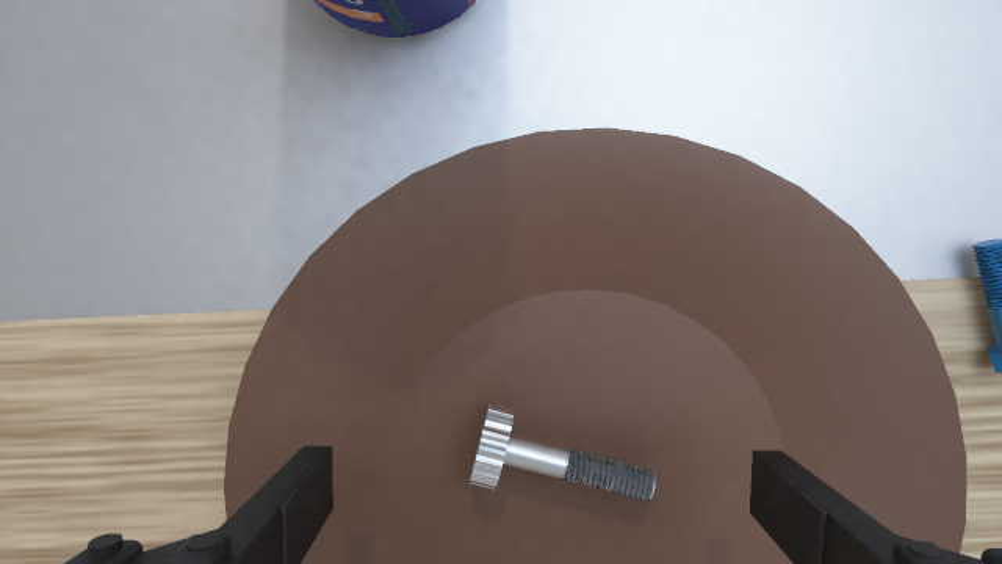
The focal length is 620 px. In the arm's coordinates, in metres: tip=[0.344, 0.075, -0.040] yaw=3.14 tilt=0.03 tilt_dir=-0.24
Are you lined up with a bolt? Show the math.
Bolt: at (551, 461)
Going straight down, the gripper lands at: (536, 420)
Error right in the image ≈ 0.004 m
Error up in the image ≈ -0.006 m
Image right, in the arm's axes = (cos(yaw), sin(yaw)) = (cos(3.14), sin(3.14)) = (-1.000, 0.002)
Image up, in the arm's axes = (-sin(yaw), cos(yaw)) = (-0.002, -1.000)
Move = error right × image right + error up × image up = 0.004 × (-1.000, 0.002) + (-0.006) × (-0.002, -1.000) = (-0.004, 0.006) m
Goal = tip + move = (0.344, 0.075) + (-0.004, 0.006) = (0.340, 0.081) m
Distance to move = √((-0.004)² + 0.006²) = 0.007 m
Lined up (within 0.02 m)? 0.007 < 0.02, so yes
